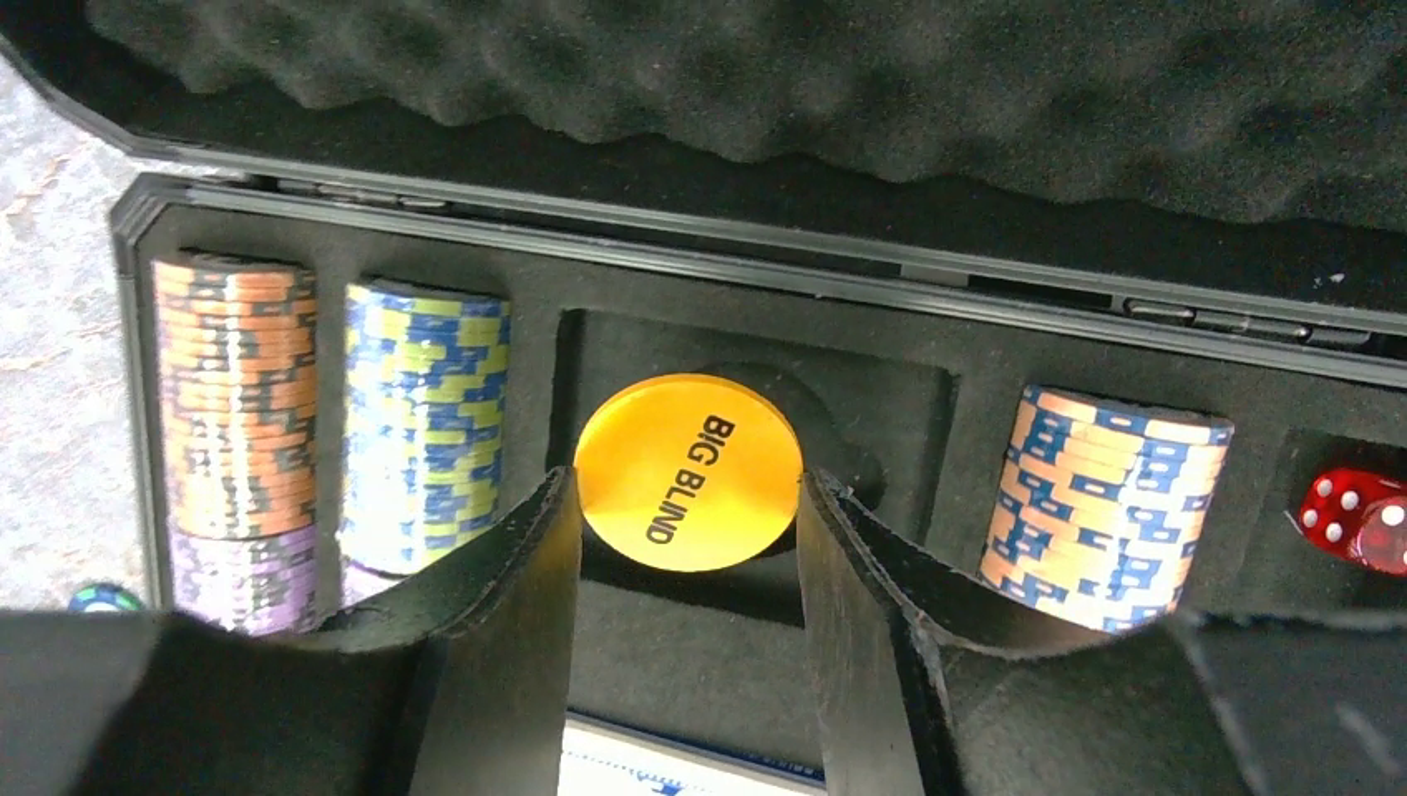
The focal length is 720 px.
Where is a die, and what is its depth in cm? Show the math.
Position in the image: (1346, 490)
Edge pixels: (1313, 541), (1373, 473)
Size in the image = √((1373 - 1313)² + (541 - 473)²) = 91 px
Actual size ≈ 1.9 cm
Depth = focal length × actual size / size in the image = 720 × 1.9 / 91 = 15.0 cm
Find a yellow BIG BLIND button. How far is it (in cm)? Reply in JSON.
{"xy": [686, 463], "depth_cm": 14.4}
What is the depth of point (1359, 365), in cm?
13.6
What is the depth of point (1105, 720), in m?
0.040
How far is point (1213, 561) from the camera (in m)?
0.151
